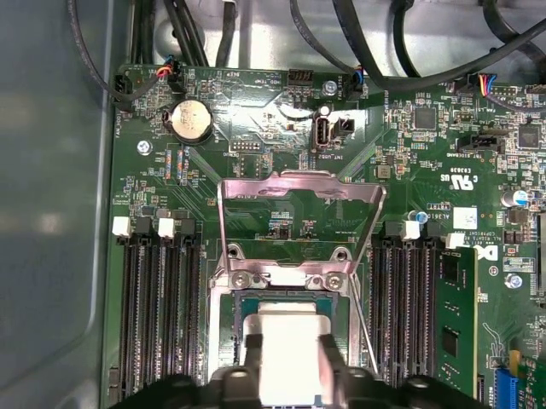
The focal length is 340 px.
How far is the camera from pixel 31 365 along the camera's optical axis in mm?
118

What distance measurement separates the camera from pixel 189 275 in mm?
168

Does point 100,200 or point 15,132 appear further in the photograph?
point 100,200

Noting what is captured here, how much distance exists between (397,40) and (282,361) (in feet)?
0.587

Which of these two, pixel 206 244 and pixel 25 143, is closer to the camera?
pixel 25 143

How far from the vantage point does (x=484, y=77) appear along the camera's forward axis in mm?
164

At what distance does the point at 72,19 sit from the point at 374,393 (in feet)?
0.566

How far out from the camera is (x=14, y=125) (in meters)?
0.105

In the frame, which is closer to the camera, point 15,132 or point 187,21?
point 15,132

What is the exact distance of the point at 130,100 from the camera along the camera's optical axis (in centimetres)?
15.9

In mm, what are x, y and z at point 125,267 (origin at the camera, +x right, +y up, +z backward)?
(-71, -29, -165)

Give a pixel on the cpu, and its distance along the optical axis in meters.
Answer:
(287, 339), 0.150 meters

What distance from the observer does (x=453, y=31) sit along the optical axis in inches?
7.74

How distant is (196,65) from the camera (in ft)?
0.612

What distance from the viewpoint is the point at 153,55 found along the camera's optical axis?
0.192 m

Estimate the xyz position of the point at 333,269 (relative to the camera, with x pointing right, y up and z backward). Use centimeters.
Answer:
(3.1, -3.1, -16.8)

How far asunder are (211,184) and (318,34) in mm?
107

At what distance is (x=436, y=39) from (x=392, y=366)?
0.184 metres

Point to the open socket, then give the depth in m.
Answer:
[238, 314], 0.165 m
